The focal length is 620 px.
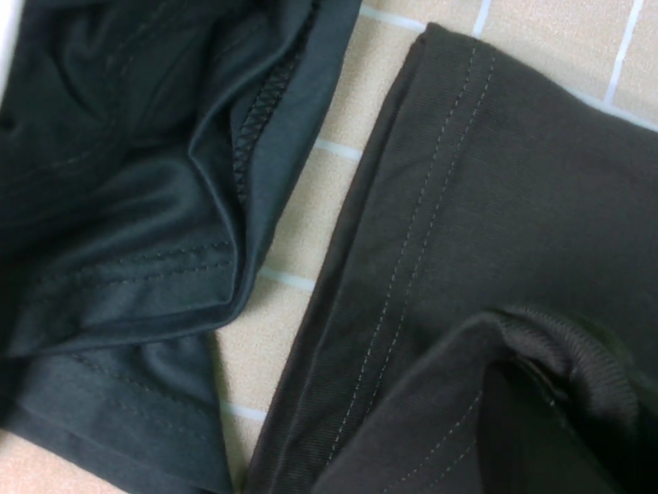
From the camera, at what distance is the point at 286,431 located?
0.556 feet

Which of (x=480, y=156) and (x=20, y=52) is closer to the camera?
(x=20, y=52)

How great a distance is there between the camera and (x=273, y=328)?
0.168 meters

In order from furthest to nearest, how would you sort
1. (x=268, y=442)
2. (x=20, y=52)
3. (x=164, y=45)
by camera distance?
(x=268, y=442) > (x=164, y=45) > (x=20, y=52)

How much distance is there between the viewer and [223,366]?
165mm

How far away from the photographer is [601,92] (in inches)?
7.48

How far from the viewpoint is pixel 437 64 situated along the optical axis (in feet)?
0.554

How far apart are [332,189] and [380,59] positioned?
3.8cm

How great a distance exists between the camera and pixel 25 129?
10.9cm

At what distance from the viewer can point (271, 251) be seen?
167mm

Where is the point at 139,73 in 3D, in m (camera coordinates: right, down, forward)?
(-0.044, -0.040, 0.142)

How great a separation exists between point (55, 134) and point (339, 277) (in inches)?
3.28

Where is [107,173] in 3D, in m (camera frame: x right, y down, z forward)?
(-0.050, -0.016, 0.138)

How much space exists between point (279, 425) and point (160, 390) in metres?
0.034

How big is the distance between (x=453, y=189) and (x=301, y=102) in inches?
1.99

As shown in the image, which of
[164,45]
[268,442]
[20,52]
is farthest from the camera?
[268,442]

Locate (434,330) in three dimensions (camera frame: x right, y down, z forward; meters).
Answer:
(0.030, 0.024, 0.176)

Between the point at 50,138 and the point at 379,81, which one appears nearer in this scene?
the point at 50,138

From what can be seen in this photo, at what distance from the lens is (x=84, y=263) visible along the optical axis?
14.3 centimetres

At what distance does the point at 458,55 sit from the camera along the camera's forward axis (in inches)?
6.69

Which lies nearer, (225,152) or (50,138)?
(50,138)

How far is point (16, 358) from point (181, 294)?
4.1 centimetres

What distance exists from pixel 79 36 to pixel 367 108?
7.8 centimetres
